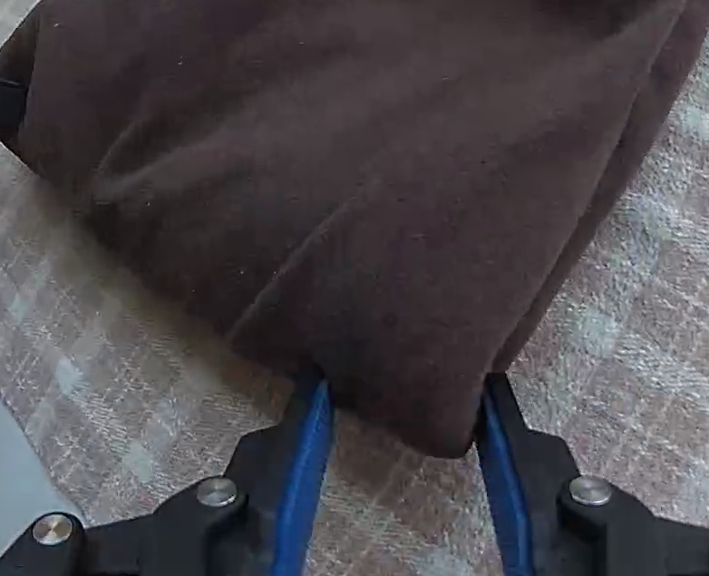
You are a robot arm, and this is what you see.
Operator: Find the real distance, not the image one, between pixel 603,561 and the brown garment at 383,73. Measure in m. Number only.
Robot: 0.126
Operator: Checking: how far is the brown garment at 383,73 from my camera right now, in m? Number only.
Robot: 0.142
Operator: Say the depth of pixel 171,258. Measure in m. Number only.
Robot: 0.152
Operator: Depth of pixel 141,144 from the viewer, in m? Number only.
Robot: 0.160
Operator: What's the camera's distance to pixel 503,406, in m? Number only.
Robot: 0.103
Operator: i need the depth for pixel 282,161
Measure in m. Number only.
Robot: 0.137
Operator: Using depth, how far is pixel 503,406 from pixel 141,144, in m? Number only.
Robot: 0.129
